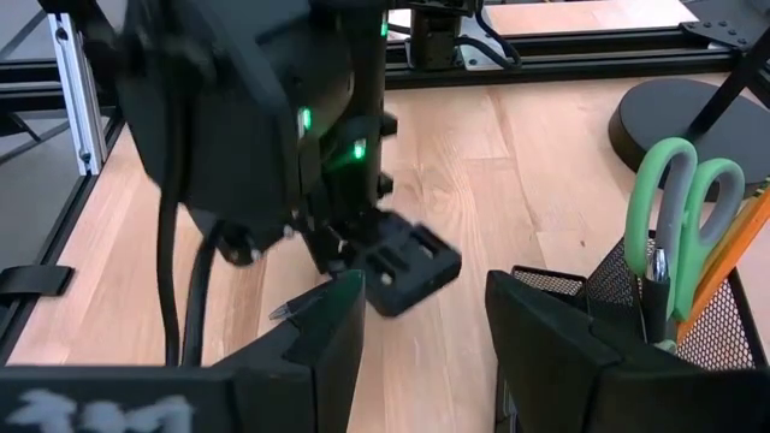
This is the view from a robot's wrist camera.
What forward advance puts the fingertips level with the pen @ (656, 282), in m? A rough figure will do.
0.07 m
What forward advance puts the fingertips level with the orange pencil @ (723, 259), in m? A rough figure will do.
0.09 m
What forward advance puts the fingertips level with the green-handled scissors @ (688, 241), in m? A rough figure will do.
0.09 m
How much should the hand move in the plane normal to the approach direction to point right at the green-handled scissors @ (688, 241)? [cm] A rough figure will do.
right 15 cm, down 3 cm
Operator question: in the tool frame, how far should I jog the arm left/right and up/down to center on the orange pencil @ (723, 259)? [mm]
right 169 mm, down 37 mm
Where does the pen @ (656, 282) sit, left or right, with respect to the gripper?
right
